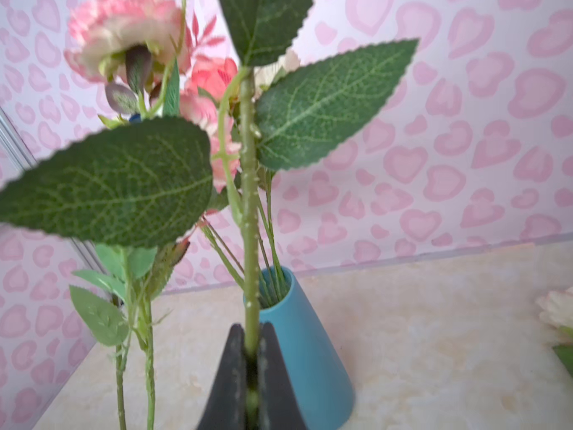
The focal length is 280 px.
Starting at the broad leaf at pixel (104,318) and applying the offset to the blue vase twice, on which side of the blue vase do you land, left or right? right
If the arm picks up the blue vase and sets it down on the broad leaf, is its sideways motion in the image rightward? no
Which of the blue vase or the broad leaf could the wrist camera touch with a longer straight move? the blue vase
